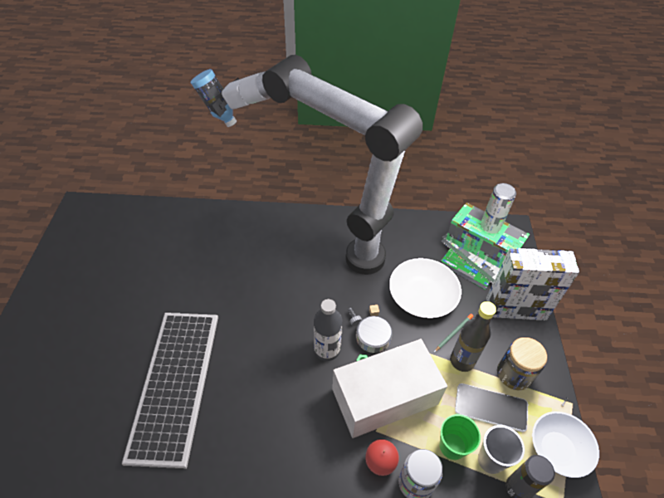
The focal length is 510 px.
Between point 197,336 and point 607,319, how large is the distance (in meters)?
1.78

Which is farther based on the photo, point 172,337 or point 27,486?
point 172,337

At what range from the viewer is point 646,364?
2.04 m

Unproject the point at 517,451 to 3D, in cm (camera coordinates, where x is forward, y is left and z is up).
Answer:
(100.5, -36.6, -39.9)

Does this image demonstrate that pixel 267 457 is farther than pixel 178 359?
No

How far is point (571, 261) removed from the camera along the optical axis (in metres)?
1.14

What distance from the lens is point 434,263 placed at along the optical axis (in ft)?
4.40

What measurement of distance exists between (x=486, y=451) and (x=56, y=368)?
96.1 cm

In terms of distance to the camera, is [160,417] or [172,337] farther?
[172,337]

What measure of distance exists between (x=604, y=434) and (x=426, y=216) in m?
1.12

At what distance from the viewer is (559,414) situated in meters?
1.09

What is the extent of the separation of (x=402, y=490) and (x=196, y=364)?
0.52 metres

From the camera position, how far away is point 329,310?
105.9 centimetres

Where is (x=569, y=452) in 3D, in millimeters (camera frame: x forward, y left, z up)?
(1074, -502, -430)

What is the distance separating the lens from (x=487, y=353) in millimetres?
1220

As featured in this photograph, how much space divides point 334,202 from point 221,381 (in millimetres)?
1523

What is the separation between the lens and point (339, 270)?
4.482 feet

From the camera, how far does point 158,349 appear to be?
1192 mm

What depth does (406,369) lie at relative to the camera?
108.1 cm

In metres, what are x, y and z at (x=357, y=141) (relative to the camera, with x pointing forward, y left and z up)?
(2.865, -0.143, 0.605)

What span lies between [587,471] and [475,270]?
0.53m
